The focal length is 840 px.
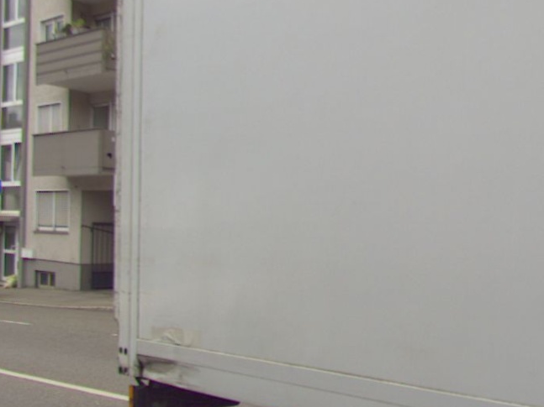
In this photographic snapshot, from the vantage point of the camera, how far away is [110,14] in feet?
10.6

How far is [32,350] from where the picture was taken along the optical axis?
42.5ft

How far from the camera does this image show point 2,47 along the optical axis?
3300 centimetres

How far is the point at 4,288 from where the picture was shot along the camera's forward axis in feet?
103

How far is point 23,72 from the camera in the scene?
33462 millimetres

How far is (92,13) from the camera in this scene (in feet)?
11.0
